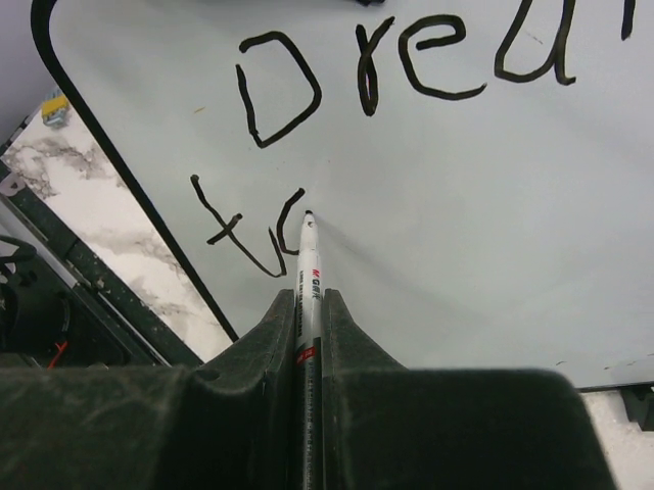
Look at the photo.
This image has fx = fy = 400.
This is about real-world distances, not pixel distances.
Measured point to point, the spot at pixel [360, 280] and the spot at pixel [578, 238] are 0.110 m apart.
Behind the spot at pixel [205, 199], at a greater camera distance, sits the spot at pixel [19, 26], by 0.297 m.
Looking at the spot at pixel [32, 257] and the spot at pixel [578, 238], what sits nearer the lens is the spot at pixel [578, 238].
